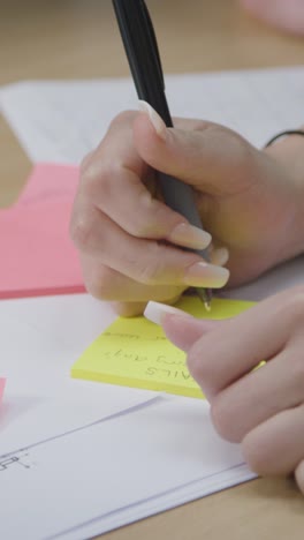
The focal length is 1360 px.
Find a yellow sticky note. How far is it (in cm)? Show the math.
Location: (147, 352)
Edges: (71, 375), (251, 304)
Apparent size = √((251 - 71)² + (375 - 304)²) = 193 px
Physical size ≈ 7.6 cm
Distance = focal length · physical size / apparent size = 1360 · 7.6 / 193 = 53.6 cm
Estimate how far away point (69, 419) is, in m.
0.503
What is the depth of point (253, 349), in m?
0.474
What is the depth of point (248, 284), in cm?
60.7
